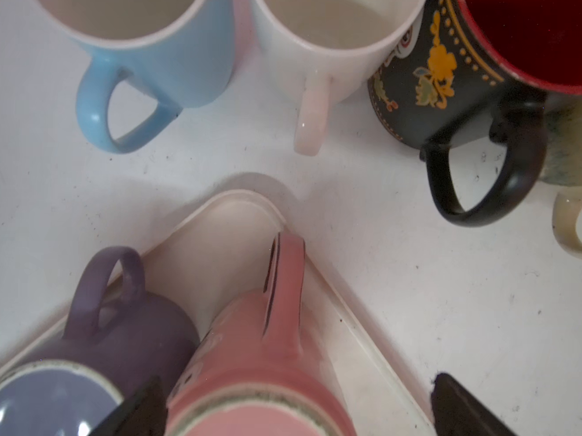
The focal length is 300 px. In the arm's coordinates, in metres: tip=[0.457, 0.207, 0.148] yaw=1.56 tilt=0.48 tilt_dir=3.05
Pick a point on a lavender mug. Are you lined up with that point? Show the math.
Lavender mug: at (66, 385)
Where the gripper would land: (288, 361)
Gap right in the image ≈ -0.099 m
Gap up in the image ≈ -0.017 m
Image right, in the arm's axes = (cos(yaw), sin(yaw)) = (cos(1.56), sin(1.56)) = (0.011, 1.000)
Image up, in the arm's axes = (-sin(yaw), cos(yaw)) = (-1.000, 0.011)
Move = gap right · image right + gap up · image up = -0.099 · (0.011, 1.000) + (-0.017) · (-1.000, 0.011) = (0.016, -0.099) m
New position = tip + move = (0.457, 0.207) + (0.016, -0.099) = (0.473, 0.108) m
Length of the move = √(0.016² + (-0.099)²) = 0.100 m
Lined up (within 0.02 m)? 0.100 ≥ 0.02, so no
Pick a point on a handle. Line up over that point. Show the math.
Handle: at (104, 75)
Where the gripper would land: (288, 361)
Gap right in the image ≈ -0.078 m
Gap up in the image ≈ 0.111 m
Image right, in the arm's axes = (cos(yaw), sin(yaw)) = (cos(1.56), sin(1.56)) = (0.011, 1.000)
Image up, in the arm's axes = (-sin(yaw), cos(yaw)) = (-1.000, 0.011)
Move = gap right · image right + gap up · image up = -0.078 · (0.011, 1.000) + 0.111 · (-1.000, 0.011) = (-0.112, -0.077) m
New position = tip + move = (0.457, 0.207) + (-0.112, -0.077) = (0.345, 0.130) m
Length of the move = √((-0.112)² + (-0.077)²) = 0.136 m
Lined up before the move (within 0.02 m)? 0.136 ≥ 0.02, so no
